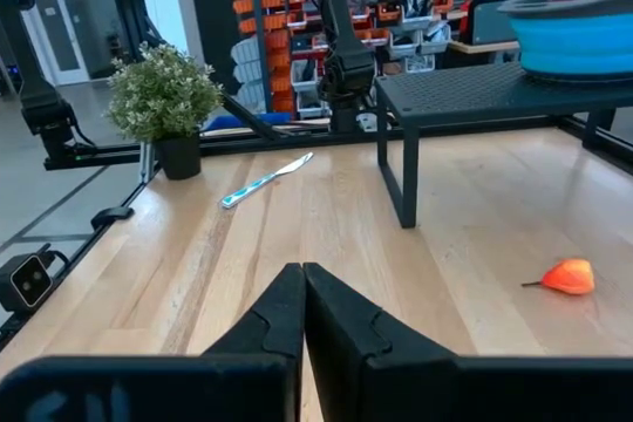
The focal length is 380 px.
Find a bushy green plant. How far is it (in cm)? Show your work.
Pixel: (165, 94)
Edges: (114, 93), (220, 93)
Apparent size = 220 − 114 = 106 px
True size ≈ 16.7 cm
Depth = focal length × true size ÷ apparent size = 380 × 16.7 ÷ 106 = 59.9 cm
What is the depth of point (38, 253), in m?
0.416
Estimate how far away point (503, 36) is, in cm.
196.5
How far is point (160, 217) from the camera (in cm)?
55.5
